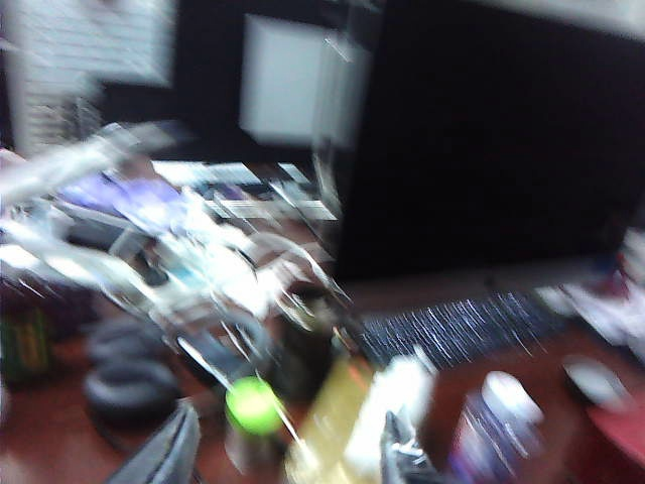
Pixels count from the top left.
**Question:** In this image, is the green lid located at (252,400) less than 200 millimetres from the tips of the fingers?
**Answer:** no

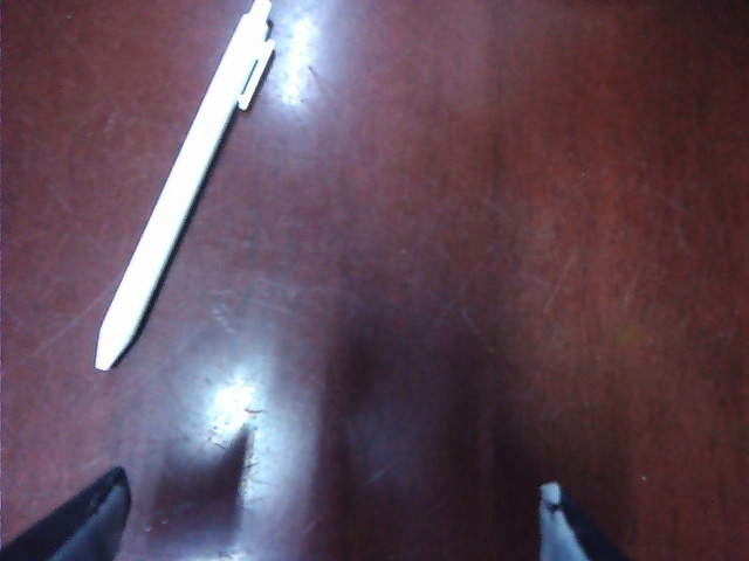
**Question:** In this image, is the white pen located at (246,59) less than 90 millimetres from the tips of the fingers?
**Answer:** no

